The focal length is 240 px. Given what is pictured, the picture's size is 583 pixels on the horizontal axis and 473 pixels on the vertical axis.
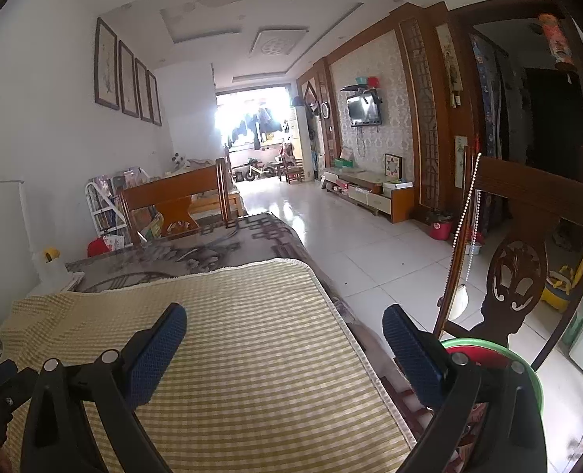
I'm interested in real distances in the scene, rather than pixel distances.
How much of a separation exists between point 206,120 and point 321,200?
2.164 m

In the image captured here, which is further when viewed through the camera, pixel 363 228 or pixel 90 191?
pixel 363 228

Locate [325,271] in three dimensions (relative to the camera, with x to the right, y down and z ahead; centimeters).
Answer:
(26.3, 26.6, 183.4)

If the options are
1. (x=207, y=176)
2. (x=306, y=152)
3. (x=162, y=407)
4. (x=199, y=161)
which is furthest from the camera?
(x=306, y=152)

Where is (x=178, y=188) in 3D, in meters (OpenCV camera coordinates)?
(-0.394, -0.169, 0.775)

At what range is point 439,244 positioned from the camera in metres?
1.911

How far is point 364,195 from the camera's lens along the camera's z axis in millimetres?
2916

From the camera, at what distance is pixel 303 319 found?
12.74 inches

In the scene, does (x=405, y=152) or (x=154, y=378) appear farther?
(x=405, y=152)

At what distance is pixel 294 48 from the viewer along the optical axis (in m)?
2.986

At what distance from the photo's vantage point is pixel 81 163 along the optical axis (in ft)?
2.955

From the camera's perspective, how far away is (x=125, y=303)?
0.395m

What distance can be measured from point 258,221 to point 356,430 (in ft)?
2.107

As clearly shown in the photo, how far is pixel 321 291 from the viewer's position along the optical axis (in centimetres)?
37.5

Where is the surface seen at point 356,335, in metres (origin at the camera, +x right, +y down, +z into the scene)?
(0.084, 0.127, 0.285)

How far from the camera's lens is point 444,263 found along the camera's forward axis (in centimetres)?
164.9

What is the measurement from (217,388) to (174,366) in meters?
0.072

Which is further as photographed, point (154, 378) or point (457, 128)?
point (457, 128)

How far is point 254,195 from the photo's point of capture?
170.84 inches

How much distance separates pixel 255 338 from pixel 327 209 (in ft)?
9.762

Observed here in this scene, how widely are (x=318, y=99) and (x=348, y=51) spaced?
4.509 feet

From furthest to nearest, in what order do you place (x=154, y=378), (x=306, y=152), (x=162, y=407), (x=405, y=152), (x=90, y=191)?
(x=306, y=152)
(x=405, y=152)
(x=90, y=191)
(x=162, y=407)
(x=154, y=378)

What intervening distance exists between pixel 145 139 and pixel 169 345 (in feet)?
8.861
